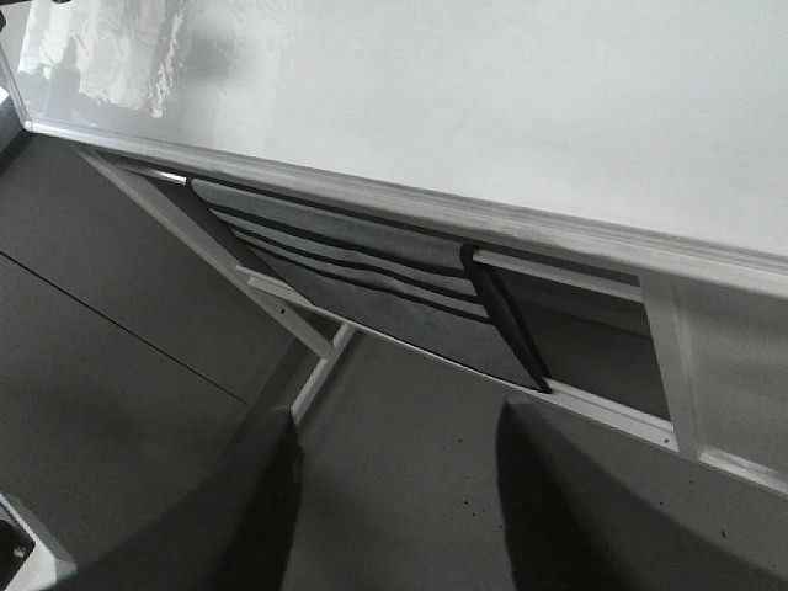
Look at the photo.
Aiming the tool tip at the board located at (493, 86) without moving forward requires 50 mm right and 56 mm up.
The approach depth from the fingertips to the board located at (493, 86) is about 224 mm.
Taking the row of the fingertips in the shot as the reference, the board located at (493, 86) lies above it.
